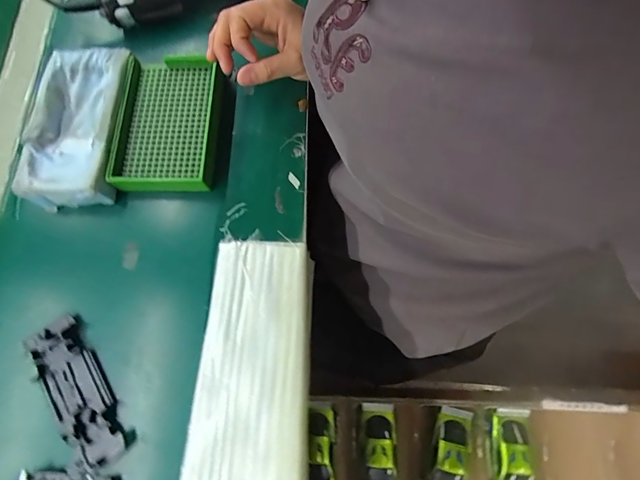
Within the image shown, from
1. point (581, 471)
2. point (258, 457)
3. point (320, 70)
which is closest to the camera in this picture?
point (320, 70)

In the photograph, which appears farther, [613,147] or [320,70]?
[320,70]

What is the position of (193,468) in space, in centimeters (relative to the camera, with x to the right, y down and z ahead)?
(-9.7, 17.6, 27.0)

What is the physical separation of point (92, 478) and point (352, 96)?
339 mm

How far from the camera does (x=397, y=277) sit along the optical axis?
337mm

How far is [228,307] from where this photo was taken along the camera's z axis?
0.999 feet

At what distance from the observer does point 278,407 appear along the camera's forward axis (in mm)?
281

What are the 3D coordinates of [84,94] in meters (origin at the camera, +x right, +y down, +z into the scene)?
(-0.234, -0.144, 0.349)

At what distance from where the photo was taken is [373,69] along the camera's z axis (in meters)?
0.198

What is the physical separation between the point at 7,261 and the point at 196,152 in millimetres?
207

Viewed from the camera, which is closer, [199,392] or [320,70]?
[320,70]

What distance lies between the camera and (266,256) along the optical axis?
31.7 centimetres

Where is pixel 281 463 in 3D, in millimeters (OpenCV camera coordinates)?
(-30, 171, 269)

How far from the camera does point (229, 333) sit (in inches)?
11.74

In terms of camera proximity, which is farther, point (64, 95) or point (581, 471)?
point (581, 471)

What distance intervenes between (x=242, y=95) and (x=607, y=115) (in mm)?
320

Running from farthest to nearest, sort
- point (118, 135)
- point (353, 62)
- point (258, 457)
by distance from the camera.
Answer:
point (118, 135)
point (258, 457)
point (353, 62)

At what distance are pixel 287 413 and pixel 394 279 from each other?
0.153 meters

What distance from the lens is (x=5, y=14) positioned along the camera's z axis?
57.9 cm

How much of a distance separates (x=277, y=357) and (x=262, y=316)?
1.43 inches

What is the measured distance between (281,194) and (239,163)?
0.056 metres

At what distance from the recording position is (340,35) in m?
0.220

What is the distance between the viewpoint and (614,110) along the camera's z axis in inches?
4.91
